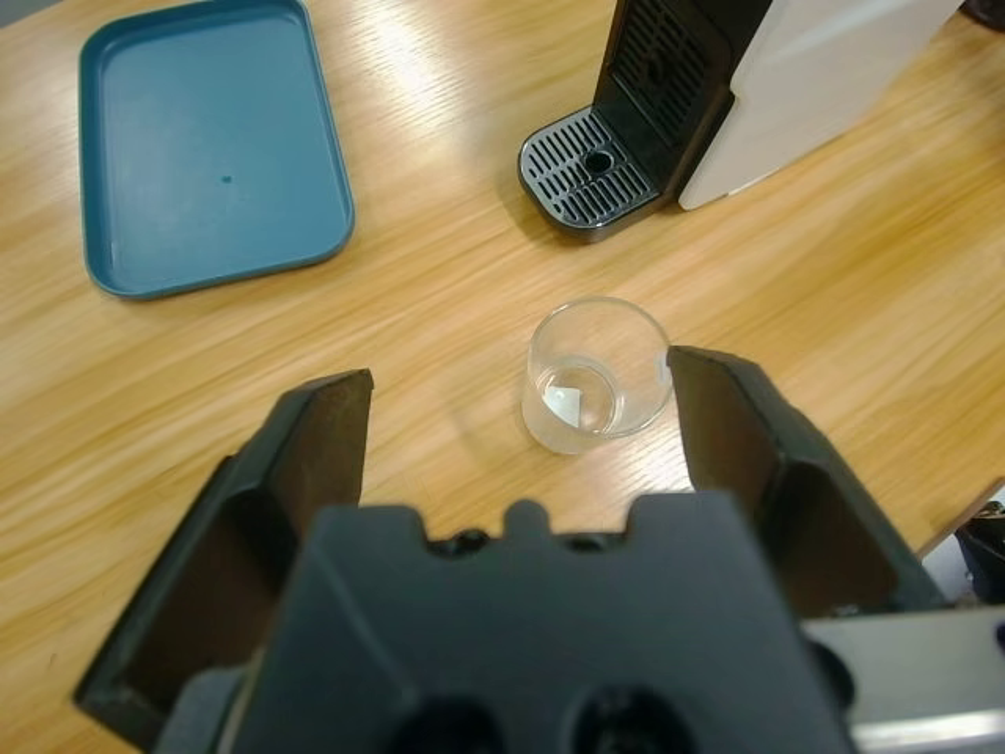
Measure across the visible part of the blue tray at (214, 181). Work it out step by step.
Actual span: about 17.1 cm
Edges: (81, 169), (330, 117)
Span in the image = sqrt((330 - 81)^2 + (169 - 117)^2) = 254 px
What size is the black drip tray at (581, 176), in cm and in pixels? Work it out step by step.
Actual span: about 8.7 cm
Edges: (546, 126), (619, 226)
Span in the image = sqrt((619 - 546)^2 + (226 - 126)^2) = 124 px
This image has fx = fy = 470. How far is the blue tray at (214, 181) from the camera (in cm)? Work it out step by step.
Depth = focal length * actual span / span in the image = 470 * 17.1 / 254 = 31.6 cm
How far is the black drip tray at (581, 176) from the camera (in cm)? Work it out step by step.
Depth = focal length * actual span / span in the image = 470 * 8.7 / 124 = 33.0 cm
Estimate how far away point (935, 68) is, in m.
0.39
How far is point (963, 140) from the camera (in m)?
0.37
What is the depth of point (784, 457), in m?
0.08
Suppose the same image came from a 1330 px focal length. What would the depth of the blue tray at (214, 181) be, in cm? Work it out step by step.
Depth = focal length * actual span / span in the image = 1330 * 17.1 / 254 = 89.5 cm
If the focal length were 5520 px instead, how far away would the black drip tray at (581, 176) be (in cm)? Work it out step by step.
Depth = focal length * actual span / span in the image = 5520 * 8.7 / 124 = 387.3 cm
